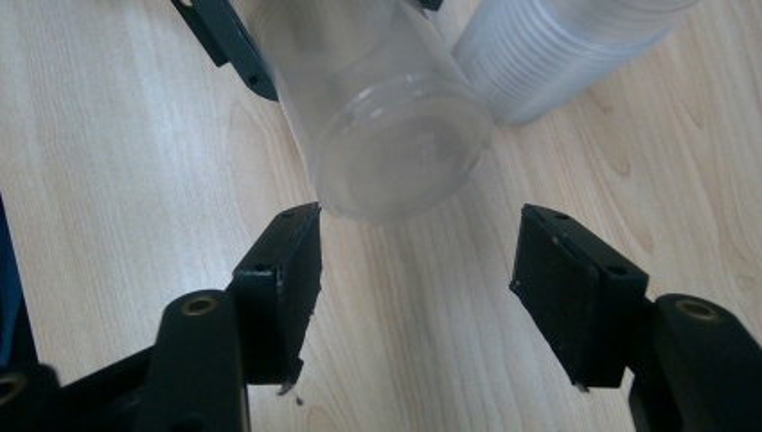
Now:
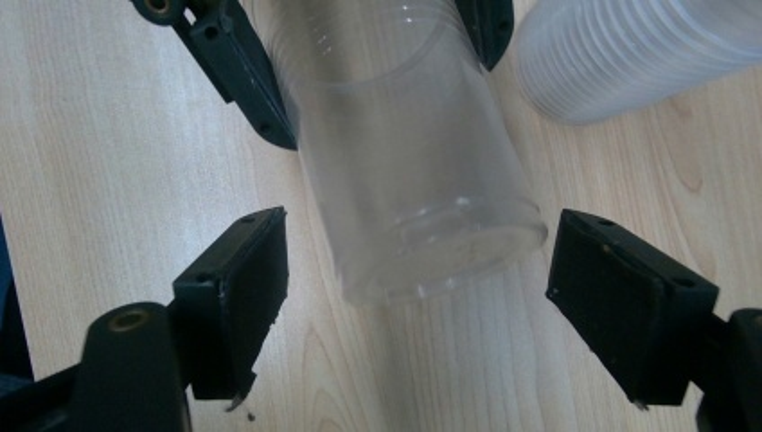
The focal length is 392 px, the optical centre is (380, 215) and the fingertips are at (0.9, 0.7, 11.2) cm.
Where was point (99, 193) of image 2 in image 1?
[99, 217]
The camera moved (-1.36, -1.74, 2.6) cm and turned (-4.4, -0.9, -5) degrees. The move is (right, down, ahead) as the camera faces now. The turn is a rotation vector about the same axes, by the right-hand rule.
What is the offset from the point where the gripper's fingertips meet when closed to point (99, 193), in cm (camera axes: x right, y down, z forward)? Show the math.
In image 1: (99, 217)
Lens distortion: small
Without the rotation = (99, 217) rotated by (4.4, 0.9, 5) degrees = (109, 163)
Parallax in y = 163 - 193 = -30 px
Pixels from centre = 163 - 215 = -52 px
Depth = (focal length * move down - pixels from centre * move ahead) / parallax = (392 * (-1.74) - (-52) * 2.6) / (-30) = (-682.08 - (-135.2)) / (-30) = -546.88 / (-30) = 18.2 cm
Right of the camera ≈ -13.2 cm
Down from the camera ≈ -1.0 cm
Offset = (right, down, depth) - fingertips = (-13.2, -1.0, 18.2) - (0.9, 0.7, 11.2) = (-14.1, -1.7, 7.0) cm
Between the fingers? no
